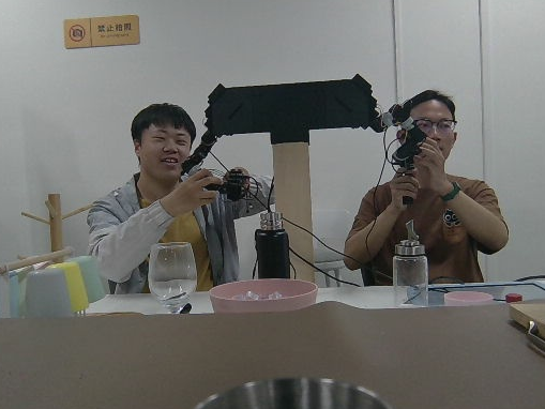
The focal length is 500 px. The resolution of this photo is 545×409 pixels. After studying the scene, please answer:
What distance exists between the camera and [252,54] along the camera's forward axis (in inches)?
102.46

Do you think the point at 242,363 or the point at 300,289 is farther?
the point at 300,289

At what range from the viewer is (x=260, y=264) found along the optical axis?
1.078 meters

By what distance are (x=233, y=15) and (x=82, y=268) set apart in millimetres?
2021

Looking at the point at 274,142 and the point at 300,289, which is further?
the point at 274,142

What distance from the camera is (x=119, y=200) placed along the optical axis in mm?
1587

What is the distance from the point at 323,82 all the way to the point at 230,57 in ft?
4.764

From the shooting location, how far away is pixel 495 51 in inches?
101.00

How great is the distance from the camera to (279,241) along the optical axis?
1064 mm

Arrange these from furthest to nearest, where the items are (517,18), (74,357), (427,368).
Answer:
(517,18) → (74,357) → (427,368)

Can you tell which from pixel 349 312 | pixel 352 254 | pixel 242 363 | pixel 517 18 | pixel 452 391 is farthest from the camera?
pixel 517 18

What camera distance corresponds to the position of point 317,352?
0.510m

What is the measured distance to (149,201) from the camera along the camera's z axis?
1.547 metres

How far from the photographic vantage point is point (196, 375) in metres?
0.458

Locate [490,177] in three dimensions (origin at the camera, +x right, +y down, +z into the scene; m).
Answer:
(1.115, -0.139, 2.578)

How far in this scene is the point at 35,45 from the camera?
8.592 feet

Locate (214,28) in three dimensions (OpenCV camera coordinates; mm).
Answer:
(-300, -913, 2602)

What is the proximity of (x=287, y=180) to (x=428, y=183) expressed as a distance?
412 millimetres

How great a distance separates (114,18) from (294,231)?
1.901 meters

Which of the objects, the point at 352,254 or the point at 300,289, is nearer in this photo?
the point at 300,289

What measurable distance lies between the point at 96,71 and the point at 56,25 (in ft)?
1.065

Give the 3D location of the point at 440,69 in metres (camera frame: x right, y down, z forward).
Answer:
(0.854, -0.689, 2.578)
